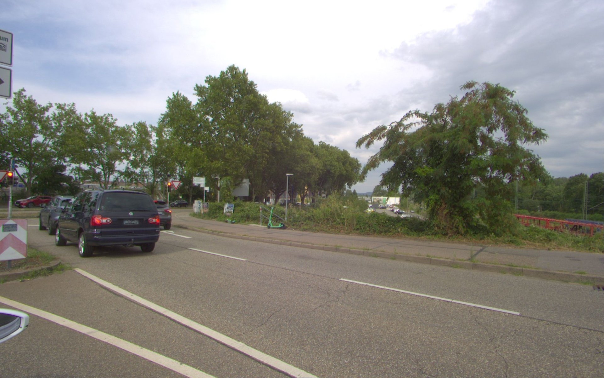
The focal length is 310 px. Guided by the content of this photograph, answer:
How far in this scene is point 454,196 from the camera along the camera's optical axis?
11.7m

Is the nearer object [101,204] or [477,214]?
[101,204]

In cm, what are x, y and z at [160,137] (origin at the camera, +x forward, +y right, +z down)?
(6509, -2988, -1156)

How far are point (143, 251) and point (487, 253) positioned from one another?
9982mm

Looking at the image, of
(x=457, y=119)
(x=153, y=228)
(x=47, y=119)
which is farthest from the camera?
(x=47, y=119)

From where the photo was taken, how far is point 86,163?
4604 centimetres

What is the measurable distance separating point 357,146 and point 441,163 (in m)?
3.73

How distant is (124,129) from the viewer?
55.8m

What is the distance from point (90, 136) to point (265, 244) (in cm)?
5380

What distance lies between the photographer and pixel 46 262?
6247 millimetres

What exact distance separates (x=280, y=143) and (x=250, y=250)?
126 ft

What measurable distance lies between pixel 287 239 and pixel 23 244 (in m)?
7.85

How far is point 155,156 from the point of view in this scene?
199 ft

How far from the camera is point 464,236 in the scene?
12.0 metres

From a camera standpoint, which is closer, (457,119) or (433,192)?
(457,119)

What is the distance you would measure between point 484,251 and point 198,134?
41732mm

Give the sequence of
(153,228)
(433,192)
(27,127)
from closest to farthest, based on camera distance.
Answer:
(153,228) → (433,192) → (27,127)

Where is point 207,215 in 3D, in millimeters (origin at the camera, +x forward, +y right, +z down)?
(25428, -7797, 1627)

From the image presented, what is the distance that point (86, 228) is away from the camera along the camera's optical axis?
7695mm

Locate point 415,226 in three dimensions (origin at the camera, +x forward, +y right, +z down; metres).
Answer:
(14.00, 5.11, 1.36)

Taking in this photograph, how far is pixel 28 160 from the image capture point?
4174cm

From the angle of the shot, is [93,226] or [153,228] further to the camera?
[153,228]

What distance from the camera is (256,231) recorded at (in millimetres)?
15024
